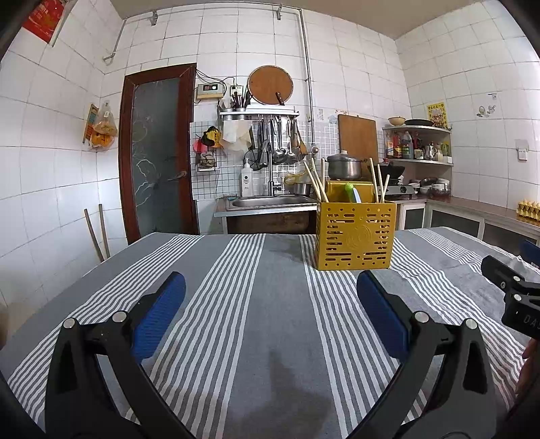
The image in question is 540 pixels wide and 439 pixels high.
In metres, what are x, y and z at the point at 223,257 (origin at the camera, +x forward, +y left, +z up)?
(0.437, 0.099, -0.091)

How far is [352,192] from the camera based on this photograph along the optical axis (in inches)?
15.38

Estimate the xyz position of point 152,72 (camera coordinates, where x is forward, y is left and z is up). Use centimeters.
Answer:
(120.9, 96.9, 117.5)

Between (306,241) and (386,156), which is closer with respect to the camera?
(306,241)

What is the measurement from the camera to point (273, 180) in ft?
5.00

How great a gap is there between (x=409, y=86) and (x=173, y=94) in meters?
2.46

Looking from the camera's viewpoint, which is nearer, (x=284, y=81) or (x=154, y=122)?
(x=154, y=122)

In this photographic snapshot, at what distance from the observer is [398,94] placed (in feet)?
5.56

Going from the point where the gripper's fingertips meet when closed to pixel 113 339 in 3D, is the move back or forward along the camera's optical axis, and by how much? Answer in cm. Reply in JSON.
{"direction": "back", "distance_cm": 8.1}

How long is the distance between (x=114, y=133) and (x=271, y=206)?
1.38 metres

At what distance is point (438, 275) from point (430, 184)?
1857 millimetres

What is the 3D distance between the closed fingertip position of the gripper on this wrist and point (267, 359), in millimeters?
123

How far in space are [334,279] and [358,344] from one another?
0.510ft

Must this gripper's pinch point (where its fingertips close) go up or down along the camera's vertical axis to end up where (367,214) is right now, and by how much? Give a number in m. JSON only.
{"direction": "up", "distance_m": 0.035}

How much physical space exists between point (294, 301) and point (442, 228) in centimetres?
61.3

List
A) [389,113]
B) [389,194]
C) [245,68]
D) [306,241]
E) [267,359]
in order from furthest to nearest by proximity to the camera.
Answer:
[389,113]
[245,68]
[389,194]
[306,241]
[267,359]

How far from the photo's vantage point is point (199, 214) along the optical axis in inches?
60.32

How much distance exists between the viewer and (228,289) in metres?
0.31

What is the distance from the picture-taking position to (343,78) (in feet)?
5.07

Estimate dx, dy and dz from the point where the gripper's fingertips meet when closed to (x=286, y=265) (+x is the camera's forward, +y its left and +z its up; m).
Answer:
(0.269, -0.033, -0.064)

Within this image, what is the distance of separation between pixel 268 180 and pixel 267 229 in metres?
0.52

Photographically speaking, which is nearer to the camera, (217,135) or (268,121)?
(217,135)

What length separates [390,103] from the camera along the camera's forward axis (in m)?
1.69

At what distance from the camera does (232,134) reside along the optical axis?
4.259 ft

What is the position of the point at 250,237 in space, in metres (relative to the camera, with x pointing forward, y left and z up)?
(0.546, 0.050, -0.059)

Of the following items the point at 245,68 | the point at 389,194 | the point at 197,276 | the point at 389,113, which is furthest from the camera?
the point at 389,113

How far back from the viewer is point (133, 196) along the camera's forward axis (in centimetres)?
140.8
